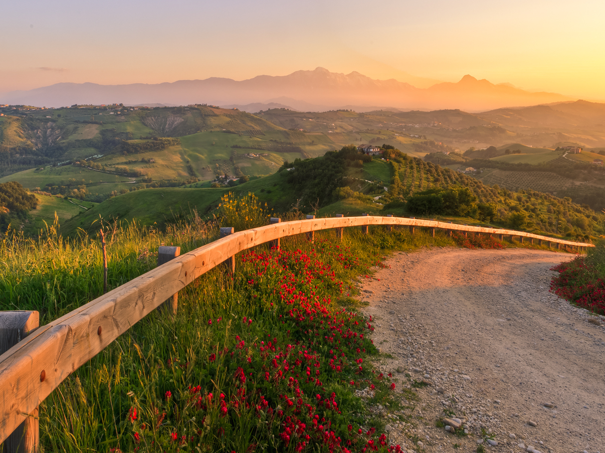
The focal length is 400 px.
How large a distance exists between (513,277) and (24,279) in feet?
37.9

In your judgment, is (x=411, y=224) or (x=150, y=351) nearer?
(x=150, y=351)

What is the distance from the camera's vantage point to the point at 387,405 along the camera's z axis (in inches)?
164

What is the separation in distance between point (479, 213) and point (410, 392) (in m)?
28.4

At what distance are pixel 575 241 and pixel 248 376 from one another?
3634 cm

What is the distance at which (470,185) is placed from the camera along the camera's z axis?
2972 inches

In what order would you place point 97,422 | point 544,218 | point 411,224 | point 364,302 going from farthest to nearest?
point 544,218 > point 411,224 > point 364,302 > point 97,422

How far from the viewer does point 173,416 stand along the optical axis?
9.85 ft

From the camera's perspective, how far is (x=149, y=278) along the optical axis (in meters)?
3.59

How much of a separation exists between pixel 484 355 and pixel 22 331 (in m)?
5.44

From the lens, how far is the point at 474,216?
28769 millimetres

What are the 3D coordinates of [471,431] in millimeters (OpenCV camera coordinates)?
(1602, 1944, 3924)

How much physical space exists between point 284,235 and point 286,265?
43.5 inches

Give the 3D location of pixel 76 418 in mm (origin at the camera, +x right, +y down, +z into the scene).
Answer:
(-1462, 1240, 2610)

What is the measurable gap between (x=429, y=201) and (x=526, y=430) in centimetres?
2435

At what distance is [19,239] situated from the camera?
6874 mm

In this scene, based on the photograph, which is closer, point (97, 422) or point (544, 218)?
point (97, 422)

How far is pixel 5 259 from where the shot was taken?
534cm

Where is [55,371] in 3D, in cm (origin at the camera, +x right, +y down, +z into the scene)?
(-143, 84, 232)

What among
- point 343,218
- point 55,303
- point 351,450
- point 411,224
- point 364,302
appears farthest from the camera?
point 411,224

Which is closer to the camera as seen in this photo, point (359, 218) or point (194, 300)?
point (194, 300)

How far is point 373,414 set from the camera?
3.96 metres

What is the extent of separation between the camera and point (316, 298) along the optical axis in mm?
6083
